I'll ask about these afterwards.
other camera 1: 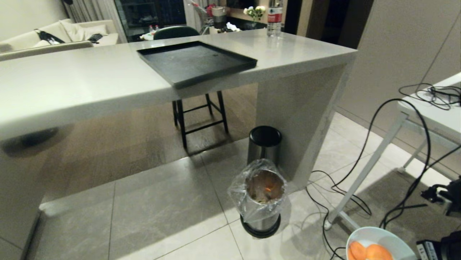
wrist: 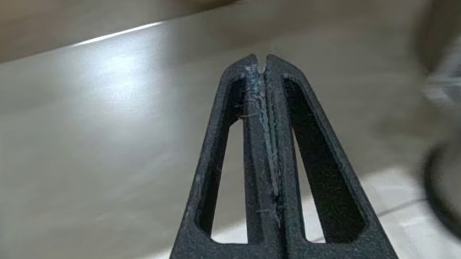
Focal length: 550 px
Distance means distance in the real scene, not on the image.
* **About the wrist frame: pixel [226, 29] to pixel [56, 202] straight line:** 573 mm
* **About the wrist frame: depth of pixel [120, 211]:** 961 mm
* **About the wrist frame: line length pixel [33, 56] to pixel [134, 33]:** 231 mm
